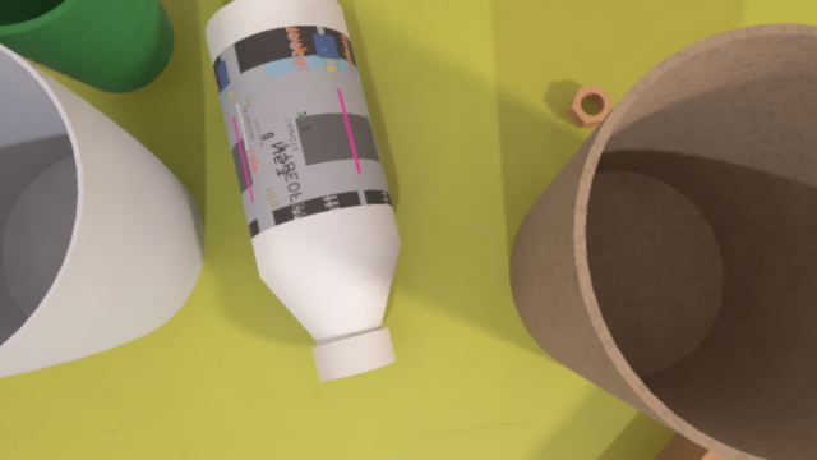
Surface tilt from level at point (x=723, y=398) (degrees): 87
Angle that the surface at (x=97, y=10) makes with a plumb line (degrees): 7
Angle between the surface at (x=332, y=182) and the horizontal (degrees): 20
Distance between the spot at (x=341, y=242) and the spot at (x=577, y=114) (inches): 4.9
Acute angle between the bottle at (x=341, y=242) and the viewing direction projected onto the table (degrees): 14
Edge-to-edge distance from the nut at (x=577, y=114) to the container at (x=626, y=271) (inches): 0.8
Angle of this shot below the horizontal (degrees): 83
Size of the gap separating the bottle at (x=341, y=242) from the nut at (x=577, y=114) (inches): 3.5
